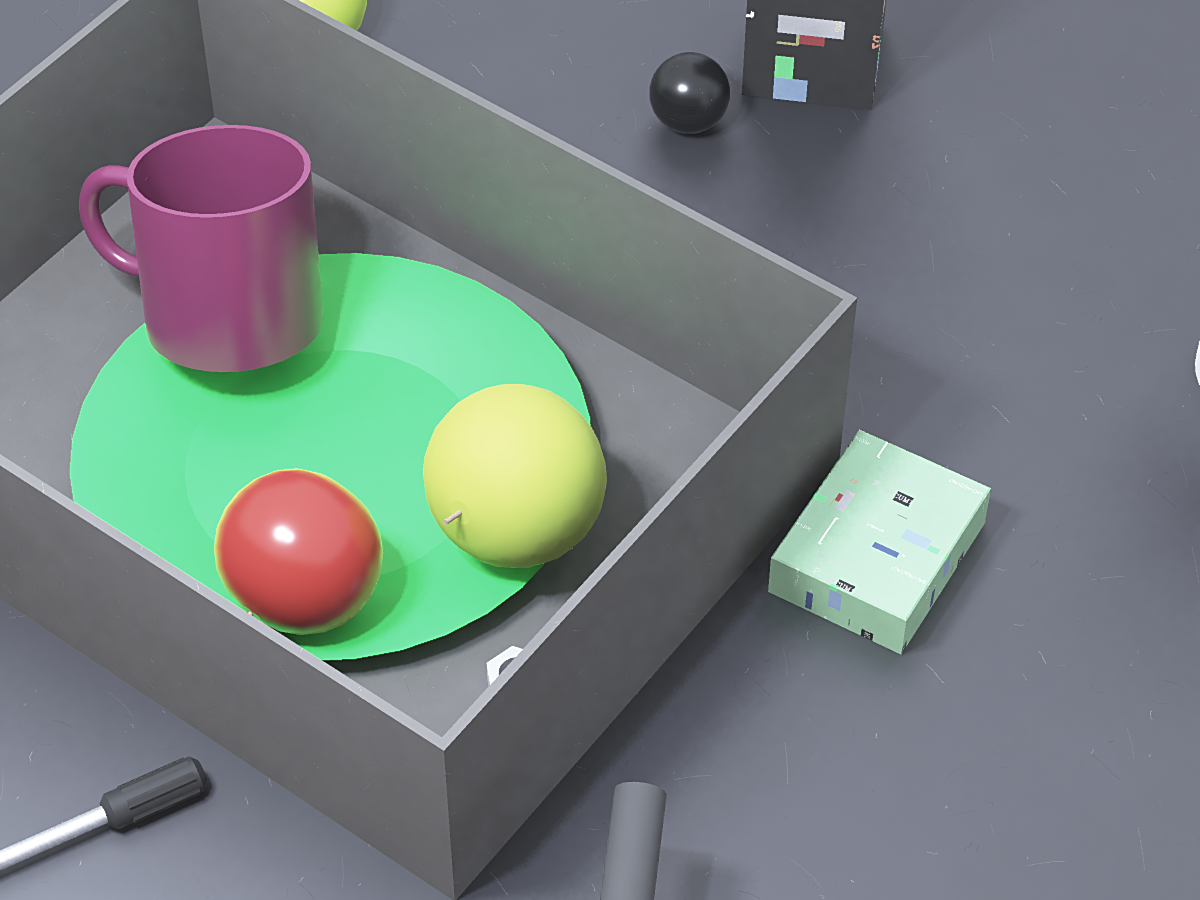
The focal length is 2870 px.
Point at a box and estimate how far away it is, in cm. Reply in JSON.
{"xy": [879, 541], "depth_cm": 132.4}
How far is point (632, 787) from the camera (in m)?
1.187
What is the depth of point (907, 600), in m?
1.304
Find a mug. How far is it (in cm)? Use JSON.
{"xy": [223, 262], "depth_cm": 133.1}
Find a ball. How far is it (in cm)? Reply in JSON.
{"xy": [689, 92], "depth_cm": 149.5}
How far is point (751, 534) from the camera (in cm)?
133.2
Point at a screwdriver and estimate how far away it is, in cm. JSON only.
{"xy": [120, 807], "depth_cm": 124.8}
